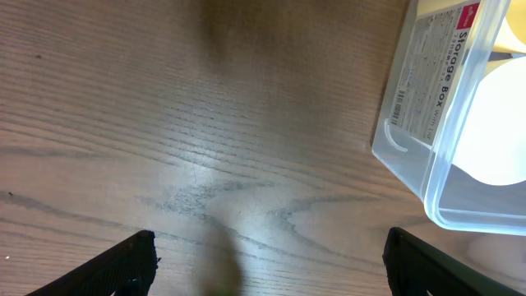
What move in the plane perpendicular to the gripper's axis makes the tool tip face the container at (415,127) head-on?
[a] left by 100mm; up by 8mm
[b] right by 100mm; up by 8mm
b
Moving forward 50mm along where it's aimed, does the hand stay short of the container at (415,127)?
[a] No
[b] Yes
b
